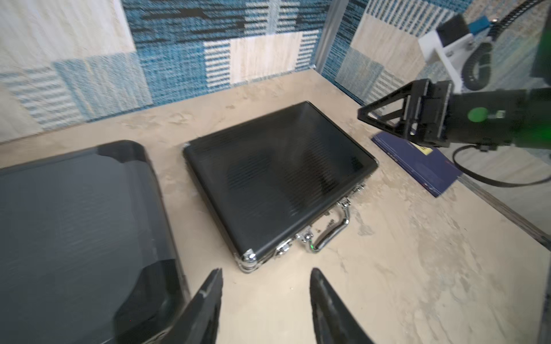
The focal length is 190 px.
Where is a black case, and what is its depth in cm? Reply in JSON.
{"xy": [276, 167], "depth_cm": 31.6}
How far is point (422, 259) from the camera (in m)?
0.329
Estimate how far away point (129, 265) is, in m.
0.173
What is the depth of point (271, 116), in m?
0.386
